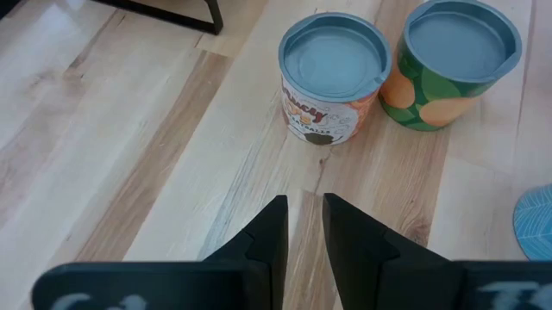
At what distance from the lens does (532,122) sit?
7.89 inches

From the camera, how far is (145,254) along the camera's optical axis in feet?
0.585

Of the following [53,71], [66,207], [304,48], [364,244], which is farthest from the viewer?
[53,71]

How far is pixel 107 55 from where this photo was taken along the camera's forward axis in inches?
9.46

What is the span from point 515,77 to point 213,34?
0.247m

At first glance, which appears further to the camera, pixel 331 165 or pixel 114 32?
pixel 114 32

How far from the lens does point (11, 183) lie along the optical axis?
0.200 m

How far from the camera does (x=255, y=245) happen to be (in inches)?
2.57

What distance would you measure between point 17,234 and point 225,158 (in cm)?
14.7

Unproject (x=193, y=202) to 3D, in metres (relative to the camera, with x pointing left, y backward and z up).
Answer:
(0.058, -0.189, -0.030)

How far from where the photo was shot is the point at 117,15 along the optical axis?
258 millimetres

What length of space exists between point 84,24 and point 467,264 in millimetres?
329

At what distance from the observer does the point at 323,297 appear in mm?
165

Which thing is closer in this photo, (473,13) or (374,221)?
(374,221)

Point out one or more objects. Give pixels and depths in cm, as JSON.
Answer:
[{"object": "orange-labelled can", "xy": [332, 77], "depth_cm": 16.3}]

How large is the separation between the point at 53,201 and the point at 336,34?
22.3cm

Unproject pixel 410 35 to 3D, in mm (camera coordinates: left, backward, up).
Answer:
(-79, -167, 74)

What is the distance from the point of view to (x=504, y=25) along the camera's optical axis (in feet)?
0.535
